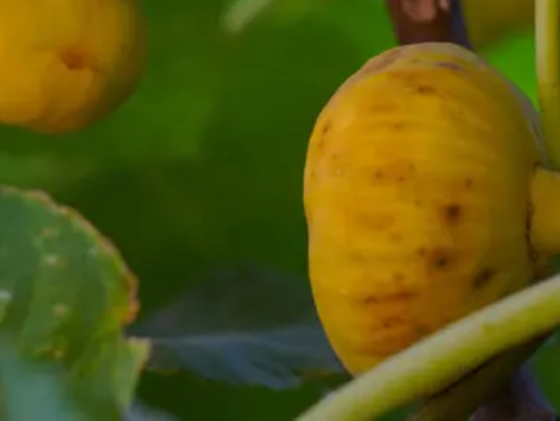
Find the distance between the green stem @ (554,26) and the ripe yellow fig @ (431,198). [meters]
0.046 m
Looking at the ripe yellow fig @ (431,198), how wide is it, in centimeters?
4.7 cm
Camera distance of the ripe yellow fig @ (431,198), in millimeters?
271 mm
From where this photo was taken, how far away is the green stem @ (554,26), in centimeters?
30.3 cm
